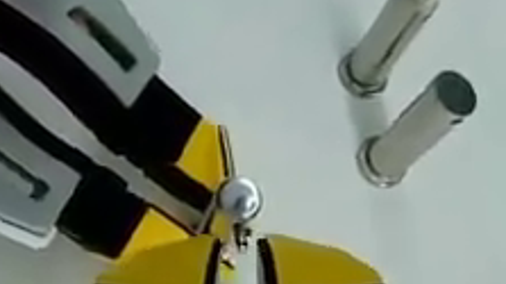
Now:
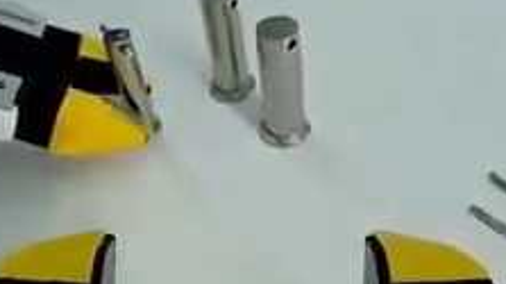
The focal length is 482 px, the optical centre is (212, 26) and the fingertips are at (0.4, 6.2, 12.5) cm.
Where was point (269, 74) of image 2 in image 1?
[413, 120]
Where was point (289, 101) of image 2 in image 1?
[408, 151]
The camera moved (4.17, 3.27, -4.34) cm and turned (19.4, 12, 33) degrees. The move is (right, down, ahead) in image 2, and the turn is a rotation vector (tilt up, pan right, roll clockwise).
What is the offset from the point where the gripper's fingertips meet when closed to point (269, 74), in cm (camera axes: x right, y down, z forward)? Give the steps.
In image 1: (413, 120)
Lens distortion: too large to triangulate
Estimated depth ≈ 21.3 cm
Right of the camera = (x - centre x) * depth / focal length = (269 - 212) * 21.3 / 482 = 2.5 cm
Down from the camera = (y - centre y) * depth / focal length = (74 - 26) * 21.3 / 482 = 2.1 cm
Offset = (right, down, depth) - fingertips = (2.5, 2.1, 21.3) - (0.4, 6.2, 12.5) = (2.1, -4.1, 8.8) cm
Between the fingers? no
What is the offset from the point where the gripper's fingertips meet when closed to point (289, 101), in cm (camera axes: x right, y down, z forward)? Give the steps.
In image 1: (408, 151)
Lens distortion: too large to triangulate
Estimated depth ≈ 21.9 cm
Right of the camera = (x - centre x) * depth / focal length = (289 - 212) * 21.9 / 482 = 3.5 cm
Down from the camera = (y - centre y) * depth / focal length = (101 - 26) * 21.9 / 482 = 3.4 cm
Offset = (right, down, depth) - fingertips = (3.5, 3.4, 21.9) - (0.4, 6.2, 12.5) = (3.1, -2.8, 9.4) cm
Between the fingers? no
